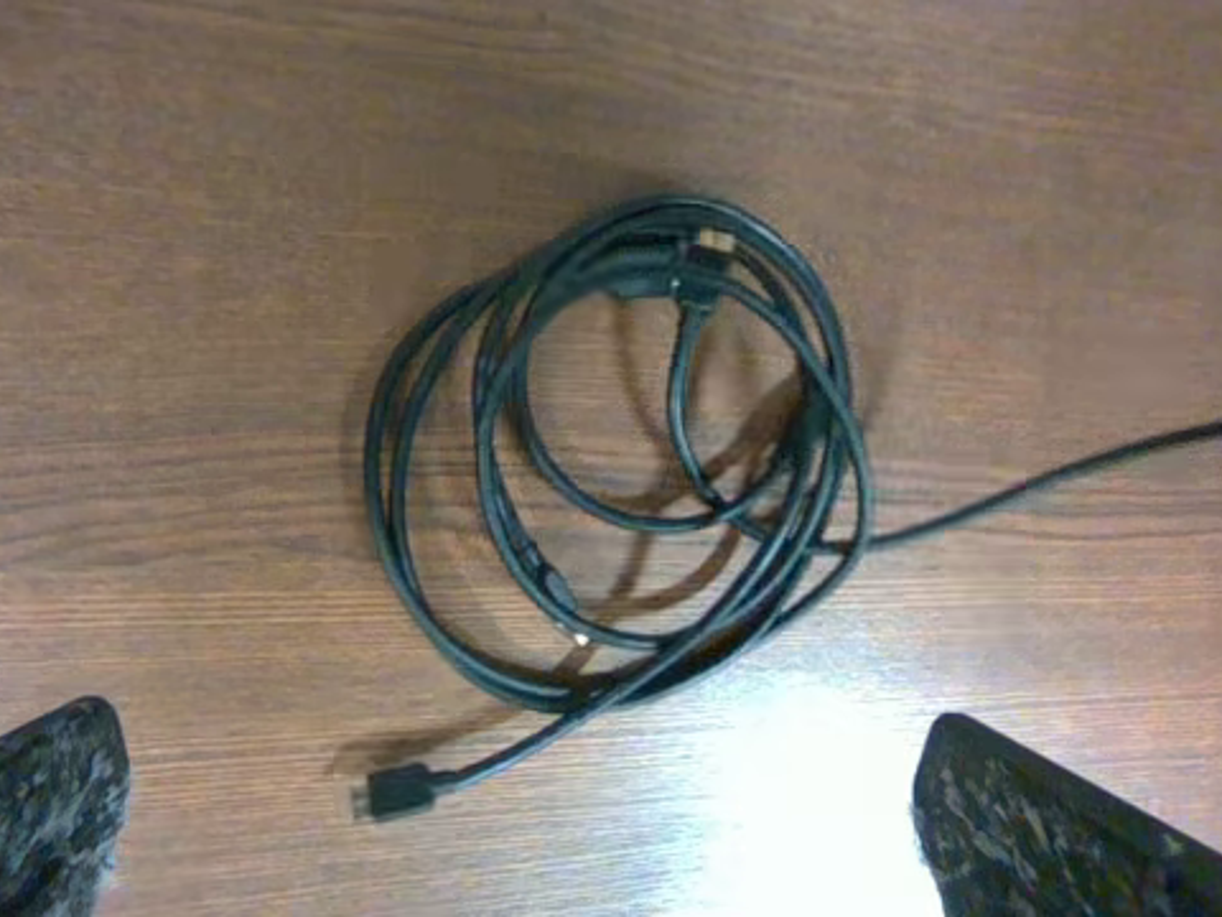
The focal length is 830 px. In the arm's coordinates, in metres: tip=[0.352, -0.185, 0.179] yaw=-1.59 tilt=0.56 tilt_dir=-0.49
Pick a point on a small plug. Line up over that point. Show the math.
Small plug: pixel (390, 790)
Spot straight below the gripper: (383, 578)
Gap right in the picture ≈ 0.004 m
Gap up in the picture ≈ -0.072 m
Picture right, in the arm's axes = (cos(yaw), sin(yaw)) = (cos(-1.59), sin(-1.59)) = (-0.019, -1.000)
Picture up, in the arm's axes = (-sin(yaw), cos(yaw)) = (1.000, -0.019)
Move = gap right × picture right + gap up × picture up = 0.004 × (-0.019, -1.000) + (-0.072) × (1.000, -0.019) = (-0.072, -0.003) m
Goal = tip + move = (0.352, -0.185) + (-0.072, -0.003) = (0.280, -0.188) m
Distance to move = √((-0.072)² + (-0.003)²) = 0.072 m
Already lined up (within 0.02 m)? 0.072 ≥ 0.02, so no
